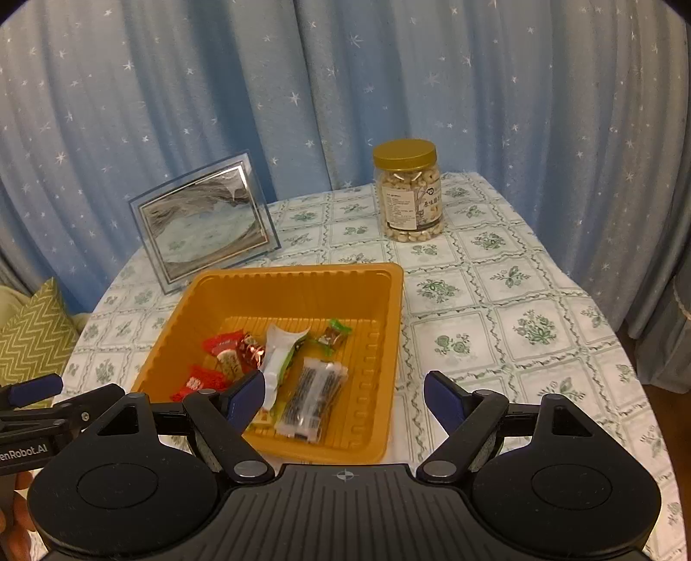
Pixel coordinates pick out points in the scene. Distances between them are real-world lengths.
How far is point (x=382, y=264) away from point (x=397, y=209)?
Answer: 5.8 inches.
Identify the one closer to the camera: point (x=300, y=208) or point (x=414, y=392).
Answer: Point (x=414, y=392).
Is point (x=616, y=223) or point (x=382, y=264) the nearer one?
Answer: Point (x=382, y=264).
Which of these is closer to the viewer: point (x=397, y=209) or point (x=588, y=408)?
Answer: Point (x=588, y=408).
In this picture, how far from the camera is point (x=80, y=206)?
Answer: 26.2 inches.
